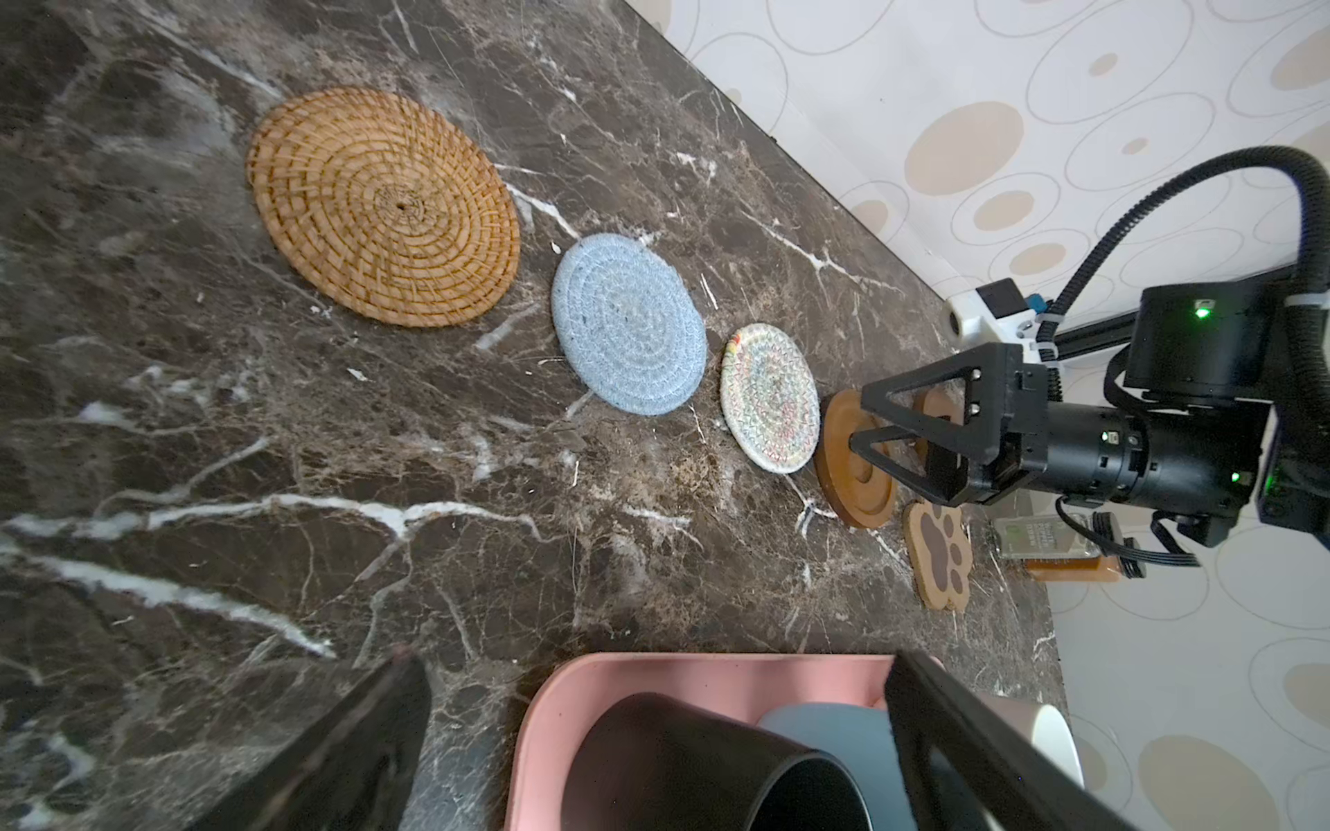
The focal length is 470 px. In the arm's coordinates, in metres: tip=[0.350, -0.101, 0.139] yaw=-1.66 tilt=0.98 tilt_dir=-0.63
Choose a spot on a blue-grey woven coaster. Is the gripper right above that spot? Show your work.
Blue-grey woven coaster: pixel (630, 330)
Where the gripper would land: (463, 636)
Offset right in the picture: about 0.073 m
Offset up in the picture: about 0.151 m
Picture right, in the arm's axes = (cos(yaw), sin(yaw)) = (cos(-1.66), sin(-1.66)) = (-0.089, -0.996)
Picture up, in the arm's axes = (-sin(yaw), cos(yaw)) = (0.996, -0.089)
Move = offset right * picture right + offset up * picture up = 0.073 * (-0.089, -0.996) + 0.151 * (0.996, -0.089) = (0.144, -0.086) m
New position = tip + move = (0.350, -0.101) + (0.144, -0.086) = (0.494, -0.187) m
Distance to move = sqrt(0.144^2 + (-0.086)^2) = 0.168 m
Lined up (within 0.02 m)? 0.168 >= 0.02, so no
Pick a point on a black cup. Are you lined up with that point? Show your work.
Black cup: pixel (672, 769)
Where the gripper would land: (463, 636)
Offset right in the picture: about 0.062 m
Offset up in the picture: about -0.041 m
Picture right, in the arm's axes = (cos(yaw), sin(yaw)) = (cos(-1.66), sin(-1.66)) = (-0.089, -0.996)
Picture up, in the arm's axes = (-sin(yaw), cos(yaw)) = (0.996, -0.089)
Move = offset right * picture right + offset up * picture up = 0.062 * (-0.089, -0.996) + (-0.041) * (0.996, -0.089) = (-0.046, -0.058) m
New position = tip + move = (0.350, -0.101) + (-0.046, -0.058) = (0.304, -0.159) m
Distance to move = sqrt((-0.046)^2 + (-0.058)^2) = 0.074 m
Lined up (within 0.02 m)? 0.074 >= 0.02, so no
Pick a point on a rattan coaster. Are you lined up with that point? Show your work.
Rattan coaster: pixel (385, 206)
Where the gripper would land: (463, 636)
Offset right in the picture: about -0.056 m
Offset up in the picture: about 0.167 m
Picture right, in the arm's axes = (cos(yaw), sin(yaw)) = (cos(-1.66), sin(-1.66)) = (-0.089, -0.996)
Picture up, in the arm's axes = (-sin(yaw), cos(yaw)) = (0.996, -0.089)
Move = offset right * picture right + offset up * picture up = -0.056 * (-0.089, -0.996) + 0.167 * (0.996, -0.089) = (0.171, 0.041) m
New position = tip + move = (0.350, -0.101) + (0.171, 0.041) = (0.521, -0.060) m
Distance to move = sqrt(0.171^2 + 0.041^2) = 0.176 m
Lined up (within 0.02 m)? 0.176 >= 0.02, so no
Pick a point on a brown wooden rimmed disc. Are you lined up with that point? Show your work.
Brown wooden rimmed disc: pixel (856, 486)
Where the gripper would land: (463, 636)
Offset right in the picture: about 0.294 m
Offset up in the picture: about 0.089 m
Picture right, in the arm's axes = (cos(yaw), sin(yaw)) = (cos(-1.66), sin(-1.66)) = (-0.089, -0.996)
Picture up, in the arm's axes = (-sin(yaw), cos(yaw)) = (0.996, -0.089)
Move = offset right * picture right + offset up * picture up = 0.294 * (-0.089, -0.996) + 0.089 * (0.996, -0.089) = (0.062, -0.301) m
New position = tip + move = (0.350, -0.101) + (0.062, -0.301) = (0.412, -0.402) m
Distance to move = sqrt(0.062^2 + (-0.301)^2) = 0.307 m
Lined up (within 0.02 m)? 0.307 >= 0.02, so no
